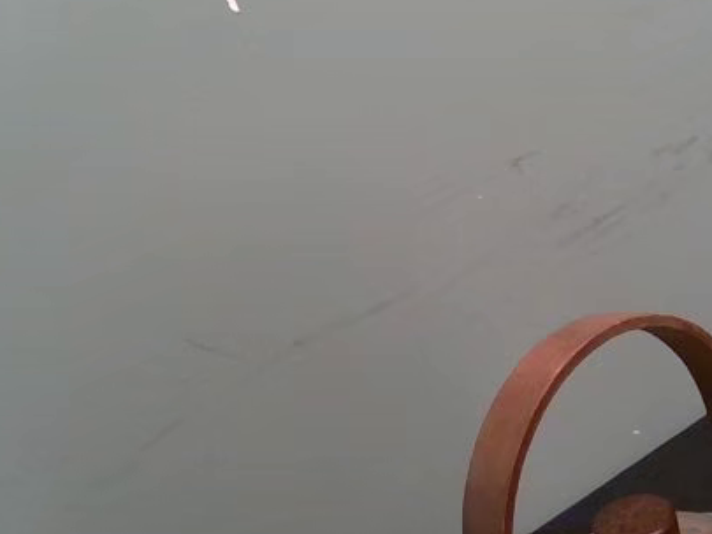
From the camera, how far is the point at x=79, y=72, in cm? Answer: 36.2
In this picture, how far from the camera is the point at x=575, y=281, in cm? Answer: 42.2
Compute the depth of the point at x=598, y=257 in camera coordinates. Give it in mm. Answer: 423
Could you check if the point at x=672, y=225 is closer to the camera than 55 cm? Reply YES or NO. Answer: YES
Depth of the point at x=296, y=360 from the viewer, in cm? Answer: 39.5
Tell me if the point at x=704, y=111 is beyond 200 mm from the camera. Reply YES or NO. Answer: YES
